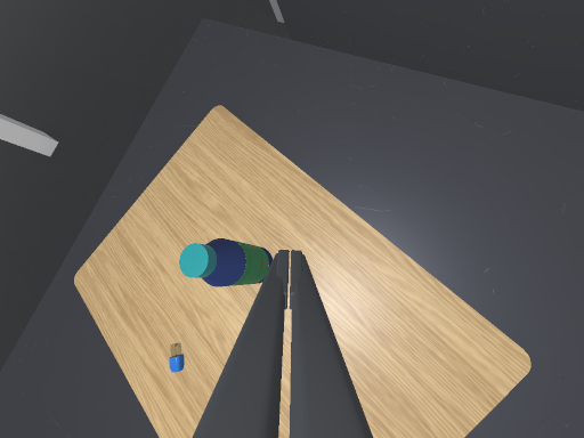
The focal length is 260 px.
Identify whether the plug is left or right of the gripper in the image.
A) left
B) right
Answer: A)
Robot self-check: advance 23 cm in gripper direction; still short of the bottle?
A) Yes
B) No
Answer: B)
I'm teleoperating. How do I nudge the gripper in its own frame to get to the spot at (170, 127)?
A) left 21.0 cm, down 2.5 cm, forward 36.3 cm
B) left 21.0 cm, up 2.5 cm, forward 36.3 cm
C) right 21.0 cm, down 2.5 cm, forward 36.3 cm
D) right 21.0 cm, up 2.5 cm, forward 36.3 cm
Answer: B)
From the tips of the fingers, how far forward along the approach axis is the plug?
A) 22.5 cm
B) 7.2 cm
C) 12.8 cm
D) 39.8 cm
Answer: C)
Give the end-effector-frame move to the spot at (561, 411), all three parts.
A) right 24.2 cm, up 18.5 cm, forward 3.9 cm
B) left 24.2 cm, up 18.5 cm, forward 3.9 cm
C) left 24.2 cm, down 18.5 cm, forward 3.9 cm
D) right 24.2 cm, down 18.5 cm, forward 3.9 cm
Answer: D)
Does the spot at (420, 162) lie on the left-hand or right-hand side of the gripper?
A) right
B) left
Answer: A)
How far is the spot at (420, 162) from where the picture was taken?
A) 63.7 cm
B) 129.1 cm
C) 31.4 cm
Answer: C)
